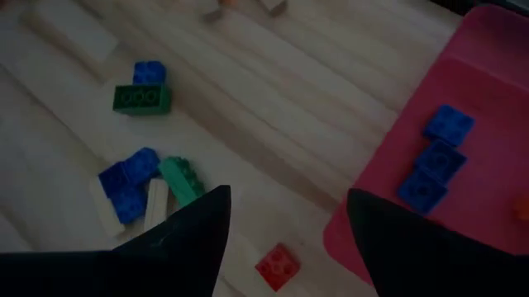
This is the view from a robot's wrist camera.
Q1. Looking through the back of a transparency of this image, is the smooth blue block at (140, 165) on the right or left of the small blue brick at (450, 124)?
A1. right

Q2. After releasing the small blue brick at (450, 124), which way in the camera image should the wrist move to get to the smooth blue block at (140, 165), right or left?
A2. left

